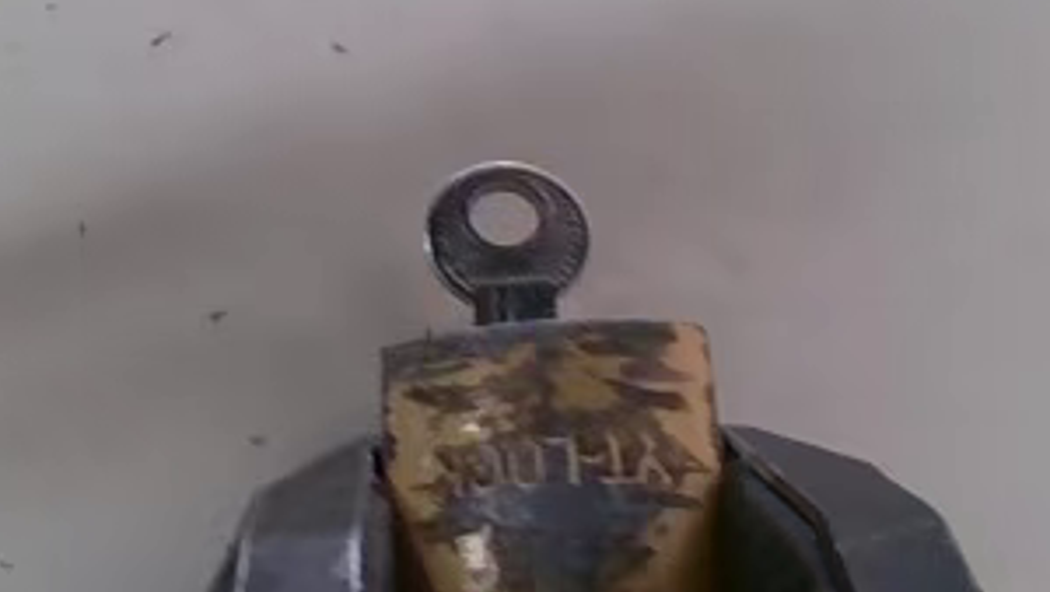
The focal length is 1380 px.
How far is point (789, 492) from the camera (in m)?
0.08
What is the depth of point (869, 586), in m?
0.07
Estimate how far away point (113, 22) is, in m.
0.13
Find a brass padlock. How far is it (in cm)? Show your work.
Pixel: (551, 446)
Endpoints: (411, 555), (712, 542)
Apparent span = sqrt((712 - 411)^2 + (555 - 542)^2) = 301 px
True span: about 2.0 cm
Distance = focal length * true span / apparent span = 1380 * 2.0 / 301 = 9.2 cm
